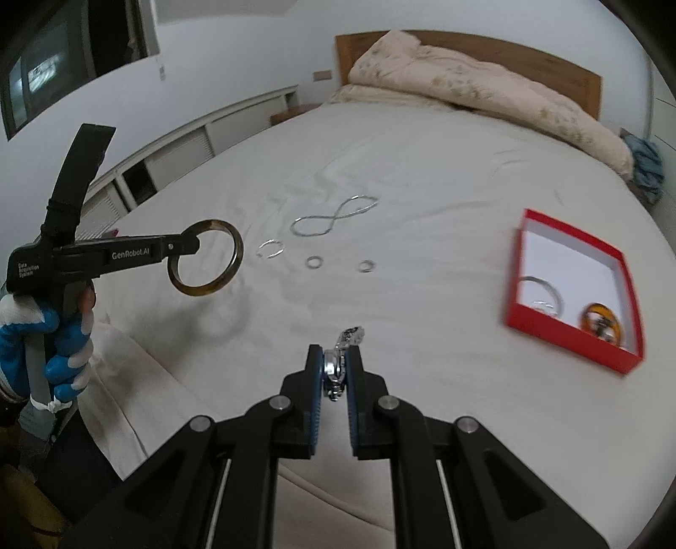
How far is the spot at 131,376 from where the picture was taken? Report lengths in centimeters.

In camera coordinates, the spot at 131,376 has a depth of 23.5 cm.

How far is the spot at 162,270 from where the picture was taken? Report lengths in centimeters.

In camera coordinates, the spot at 162,270 has a depth of 37.3 cm.

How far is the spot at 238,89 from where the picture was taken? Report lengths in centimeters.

In camera coordinates, the spot at 238,89 has a depth of 128.8 cm.

